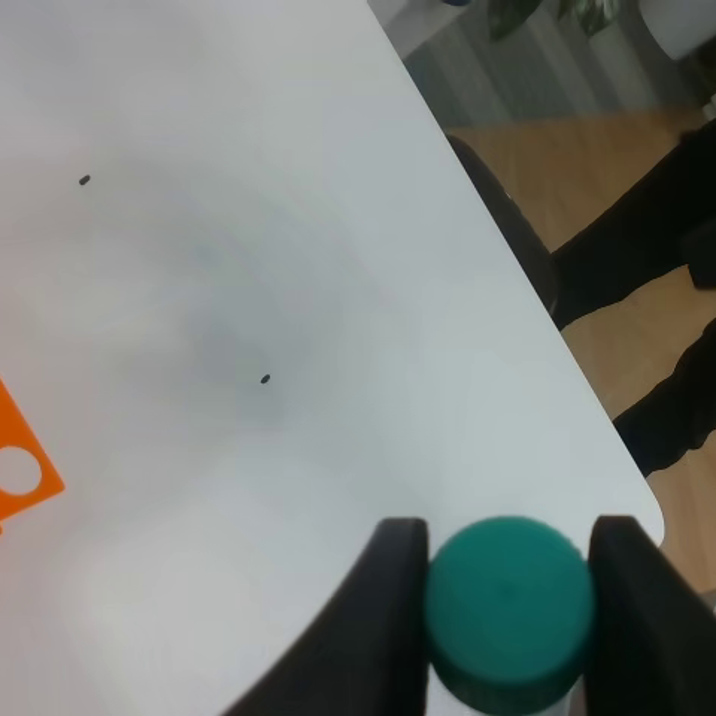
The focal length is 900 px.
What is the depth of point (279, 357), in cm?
46.9
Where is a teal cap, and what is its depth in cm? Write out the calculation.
Position in the image: (509, 589)
Edges: (425, 616), (592, 616)
Span in pixels = 592 − 425 = 167 px
True span ≈ 1.9 cm
Depth = focal length × true span ÷ span in pixels = 900 × 1.9 ÷ 167 = 10.2 cm
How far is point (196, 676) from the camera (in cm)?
35.9
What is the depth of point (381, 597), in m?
0.093
